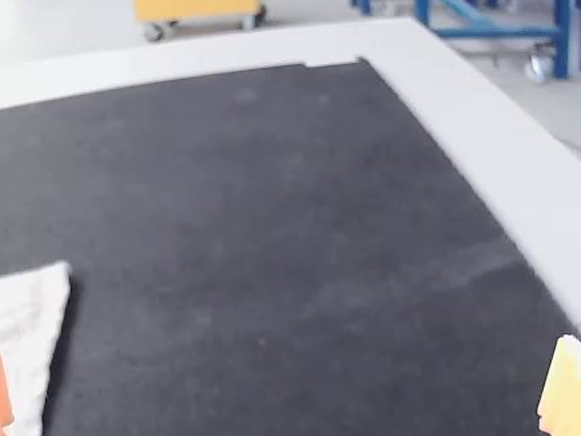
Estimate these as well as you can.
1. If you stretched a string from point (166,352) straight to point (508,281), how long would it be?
22.4 centimetres
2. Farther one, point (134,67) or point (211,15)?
Point (211,15)
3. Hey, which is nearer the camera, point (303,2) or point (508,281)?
Point (508,281)
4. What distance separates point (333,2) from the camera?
435.2 centimetres
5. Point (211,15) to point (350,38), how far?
280.9 centimetres
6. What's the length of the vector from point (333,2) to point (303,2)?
19.0 centimetres
